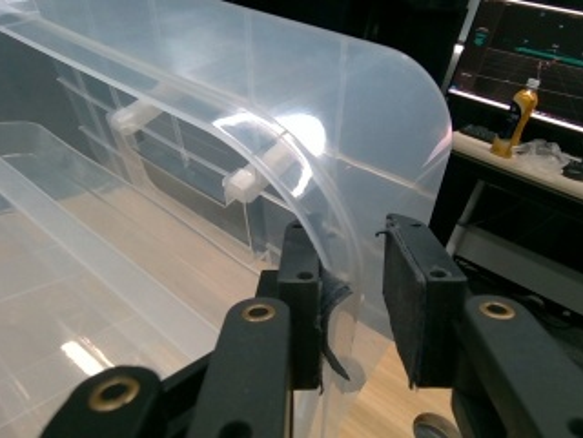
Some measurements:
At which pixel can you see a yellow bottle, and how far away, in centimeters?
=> (518, 114), 107.6 centimetres
